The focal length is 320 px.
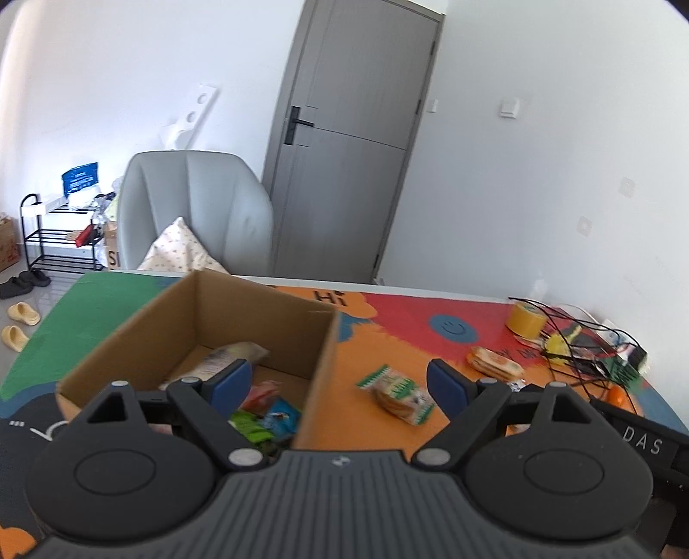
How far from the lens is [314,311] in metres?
0.304

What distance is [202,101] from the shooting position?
1.423 m

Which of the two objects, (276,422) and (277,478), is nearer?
(277,478)

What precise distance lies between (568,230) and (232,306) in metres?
1.015

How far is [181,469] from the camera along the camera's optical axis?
0.051 m

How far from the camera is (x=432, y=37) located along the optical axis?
60.39 inches

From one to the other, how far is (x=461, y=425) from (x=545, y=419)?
0.025 metres

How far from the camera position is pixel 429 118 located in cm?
168.6

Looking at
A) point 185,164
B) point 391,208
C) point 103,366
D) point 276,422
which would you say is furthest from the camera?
point 391,208

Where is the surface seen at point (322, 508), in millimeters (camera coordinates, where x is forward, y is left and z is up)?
(46, 3, -38)

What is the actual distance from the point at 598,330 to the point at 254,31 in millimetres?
2046

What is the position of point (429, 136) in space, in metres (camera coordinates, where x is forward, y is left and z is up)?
(1.688, -0.530, 0.888)

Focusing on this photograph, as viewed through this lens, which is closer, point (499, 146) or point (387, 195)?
point (499, 146)

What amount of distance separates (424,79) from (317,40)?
0.716 metres

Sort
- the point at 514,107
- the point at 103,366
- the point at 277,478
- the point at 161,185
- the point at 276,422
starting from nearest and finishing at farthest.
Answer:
the point at 277,478, the point at 103,366, the point at 276,422, the point at 161,185, the point at 514,107

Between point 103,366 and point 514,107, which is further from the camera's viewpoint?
point 514,107

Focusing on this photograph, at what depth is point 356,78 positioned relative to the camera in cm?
160.1

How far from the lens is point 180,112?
4.701 ft

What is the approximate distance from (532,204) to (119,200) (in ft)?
4.220

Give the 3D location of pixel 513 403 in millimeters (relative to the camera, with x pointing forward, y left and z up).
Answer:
(86, -55, -36)

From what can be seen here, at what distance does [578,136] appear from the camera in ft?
2.467

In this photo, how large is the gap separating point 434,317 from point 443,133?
1.408 metres

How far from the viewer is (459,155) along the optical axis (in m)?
1.419
